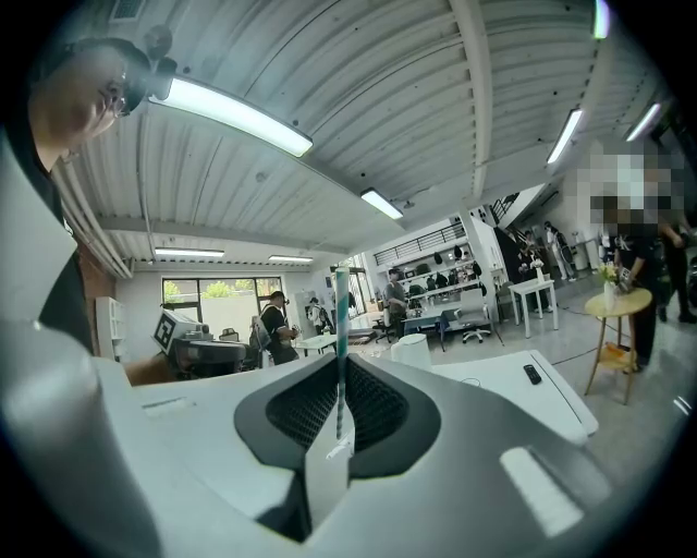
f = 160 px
What's the depth to point 320,256? (Unit: m)
5.20 meters
Tell me how far into the scene point 478,327 sits, measured from the camera. (Unit: m)
2.78 meters
What distance separates point 222,310 from the camera? (Unit: m)
3.96 meters
I need the depth offset of point 272,286 relative to point 389,310, please. (Unit: m)
2.05 meters
